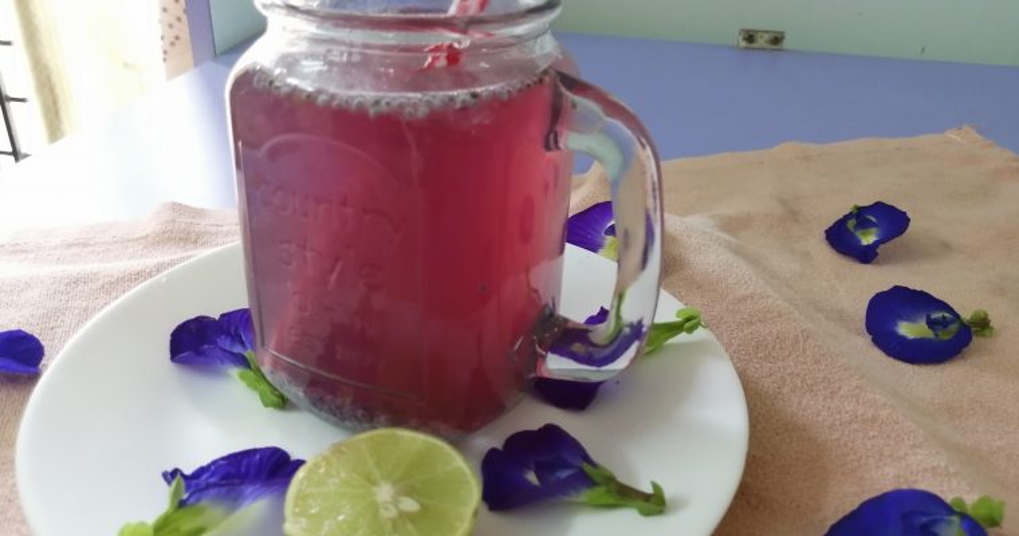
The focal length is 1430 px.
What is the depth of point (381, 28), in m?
0.310
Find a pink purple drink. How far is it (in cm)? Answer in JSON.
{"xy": [401, 245], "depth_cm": 32.5}
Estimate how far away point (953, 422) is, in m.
0.408
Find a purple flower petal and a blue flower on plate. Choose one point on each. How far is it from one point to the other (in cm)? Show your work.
Purple flower petal: at (237, 477), depth ≈ 33.3 cm
Blue flower on plate: at (555, 475), depth ≈ 33.8 cm
Offset in the image plane ≈ 7.4 cm
Depth offset = 33.8 - 33.3 = 0.5 cm
Straight-line distance = √(offset in the image plane² + depth offset²) = √(7.4² + 0.5²) = 7.4 cm
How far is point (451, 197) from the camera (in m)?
0.320
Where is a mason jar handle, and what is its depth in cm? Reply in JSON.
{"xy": [633, 233], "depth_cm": 34.0}
